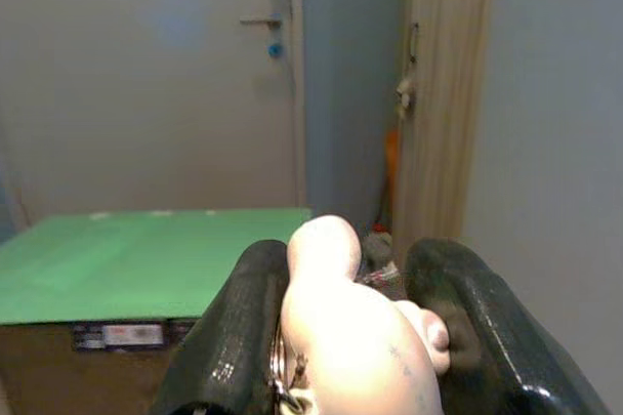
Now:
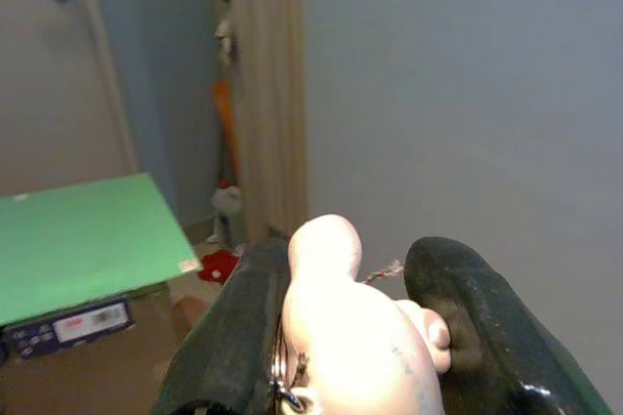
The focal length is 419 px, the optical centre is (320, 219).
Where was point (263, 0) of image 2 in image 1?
[447, 62]
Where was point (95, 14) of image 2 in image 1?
[298, 69]
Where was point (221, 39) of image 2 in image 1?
[401, 95]
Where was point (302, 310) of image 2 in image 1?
on the gripper
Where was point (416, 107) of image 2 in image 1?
[595, 184]
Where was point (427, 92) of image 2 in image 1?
[611, 171]
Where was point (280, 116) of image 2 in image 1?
[444, 173]
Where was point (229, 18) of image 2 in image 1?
[411, 77]
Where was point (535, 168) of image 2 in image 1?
out of view
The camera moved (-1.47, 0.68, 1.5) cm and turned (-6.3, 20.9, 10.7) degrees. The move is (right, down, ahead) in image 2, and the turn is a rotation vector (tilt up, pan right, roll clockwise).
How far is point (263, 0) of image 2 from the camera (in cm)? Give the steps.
Same point in image 1: (447, 62)
Lens distortion: small
Without the rotation = (447, 62) rotated by (6.3, -20.9, -10.7) degrees = (257, 5)
Shift in x = 257 - 263 = -6 px, too small to triangulate
Estimated depth ≈ 94.1 cm
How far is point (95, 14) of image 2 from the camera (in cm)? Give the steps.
Same point in image 1: (298, 69)
Lens distortion: small
Without the rotation = (298, 69) rotated by (6.3, -20.9, -10.7) degrees = (91, 18)
Shift in x = 91 - 95 = -4 px, too small to triangulate
Estimated depth ≈ 115.2 cm
